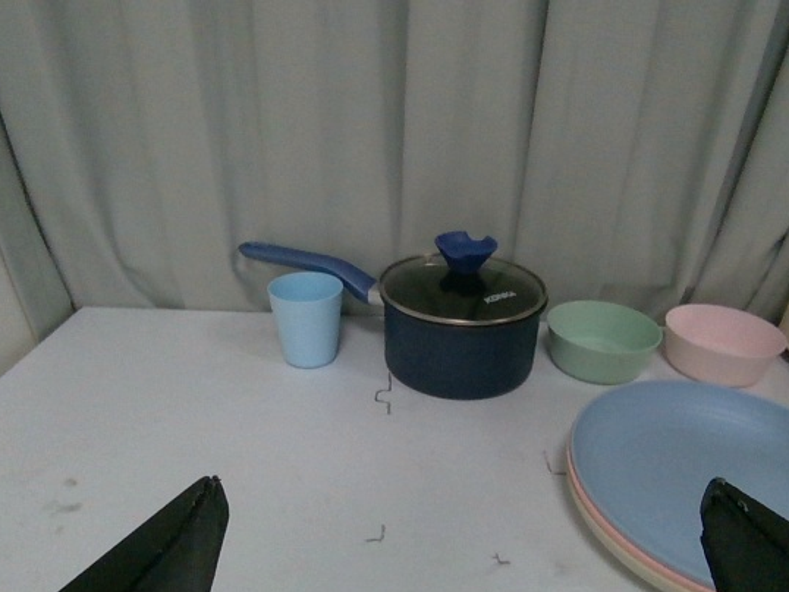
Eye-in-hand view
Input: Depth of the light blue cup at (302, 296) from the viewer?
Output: Roughly 62.7 centimetres from the viewpoint.
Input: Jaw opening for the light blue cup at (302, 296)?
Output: Probably around 6.4 centimetres.
